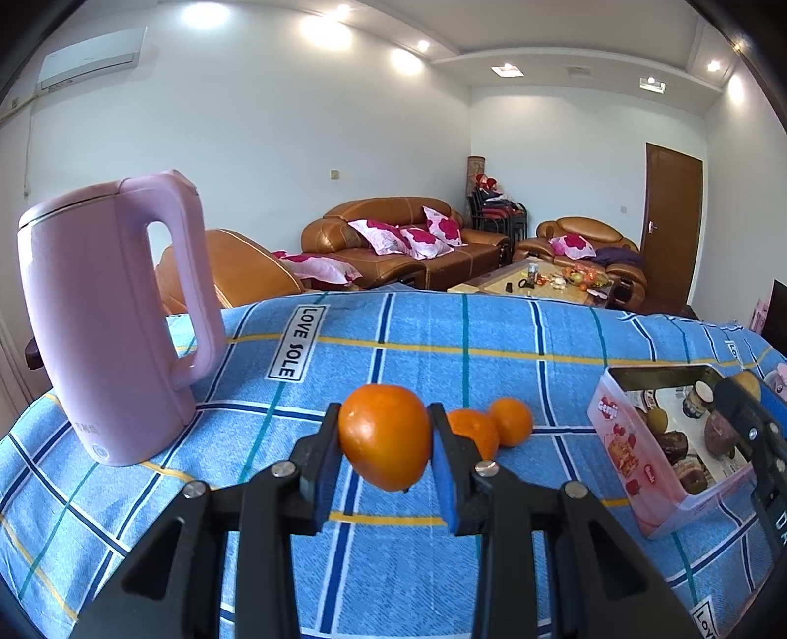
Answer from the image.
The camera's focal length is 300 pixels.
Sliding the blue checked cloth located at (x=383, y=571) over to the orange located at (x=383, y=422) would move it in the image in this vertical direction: up.
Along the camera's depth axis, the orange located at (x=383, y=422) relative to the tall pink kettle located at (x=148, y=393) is closer.
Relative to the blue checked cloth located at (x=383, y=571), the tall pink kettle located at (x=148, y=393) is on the left in the image.
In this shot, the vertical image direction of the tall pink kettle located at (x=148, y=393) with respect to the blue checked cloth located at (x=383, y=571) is up.
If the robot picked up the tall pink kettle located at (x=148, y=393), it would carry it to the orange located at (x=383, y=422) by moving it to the right in the frame.
